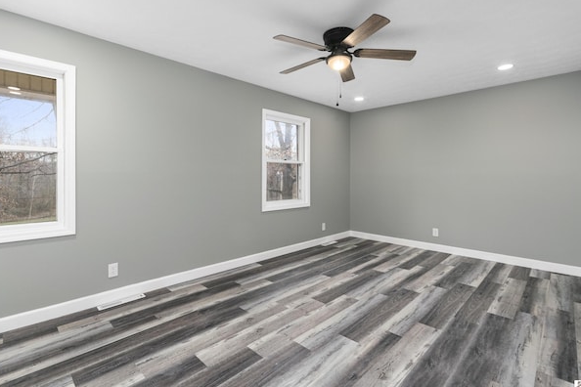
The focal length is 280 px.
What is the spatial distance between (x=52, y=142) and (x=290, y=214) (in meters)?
3.16

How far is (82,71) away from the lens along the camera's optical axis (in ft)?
8.47

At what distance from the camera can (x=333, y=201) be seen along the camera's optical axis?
5478mm

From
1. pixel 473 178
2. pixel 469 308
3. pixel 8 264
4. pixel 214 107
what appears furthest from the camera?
pixel 473 178

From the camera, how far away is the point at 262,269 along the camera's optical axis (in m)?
3.83

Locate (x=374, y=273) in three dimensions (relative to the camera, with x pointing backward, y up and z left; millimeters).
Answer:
(-3711, -1025, -1075)

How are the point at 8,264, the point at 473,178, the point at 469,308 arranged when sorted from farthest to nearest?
the point at 473,178 > the point at 469,308 > the point at 8,264

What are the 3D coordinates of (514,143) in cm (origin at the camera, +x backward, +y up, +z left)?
(-404, 71, -313)

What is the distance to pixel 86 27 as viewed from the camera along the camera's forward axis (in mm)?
2473

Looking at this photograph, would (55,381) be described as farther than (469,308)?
No

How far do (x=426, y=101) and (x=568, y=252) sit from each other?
284 centimetres

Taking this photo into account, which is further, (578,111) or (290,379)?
(578,111)

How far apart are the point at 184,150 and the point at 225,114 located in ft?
2.52

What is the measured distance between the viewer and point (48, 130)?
2.51 meters

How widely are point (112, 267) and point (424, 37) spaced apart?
3.78 meters

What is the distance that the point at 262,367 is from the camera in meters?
1.90

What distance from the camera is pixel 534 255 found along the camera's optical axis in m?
3.95

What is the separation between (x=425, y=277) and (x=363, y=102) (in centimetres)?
301

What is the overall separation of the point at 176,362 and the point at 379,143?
15.6 feet

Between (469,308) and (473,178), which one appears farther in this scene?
(473,178)

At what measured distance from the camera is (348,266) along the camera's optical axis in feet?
13.1

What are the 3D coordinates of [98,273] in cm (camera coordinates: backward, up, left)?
(-273, -77, 187)

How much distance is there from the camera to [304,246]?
489 centimetres
